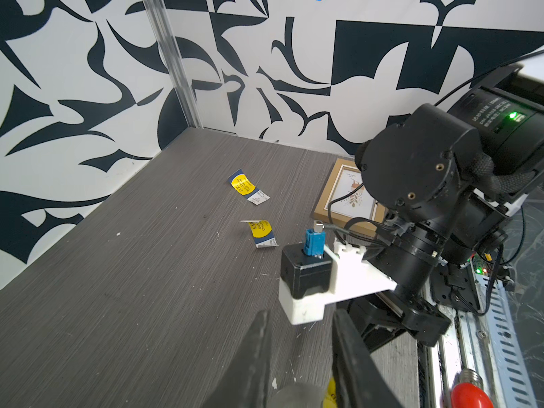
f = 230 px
> What's the distance to pixel <111, 69> from the camera position?
58.0 cm or so.
> How far does the camera sit from pixel <195, 17>?
Around 61.2 cm.
> Between pixel <209, 343> and pixel <107, 70>, what's closest to the camera?
Pixel <209, 343> is closer to the camera.
> Need the camera-distance difference: pixel <36, 32> minus pixel <405, 355>.
About 13.2 cm.
> How much distance lies between pixel <107, 70> and pixel <195, 17>, point to point?
roughly 25.2 cm
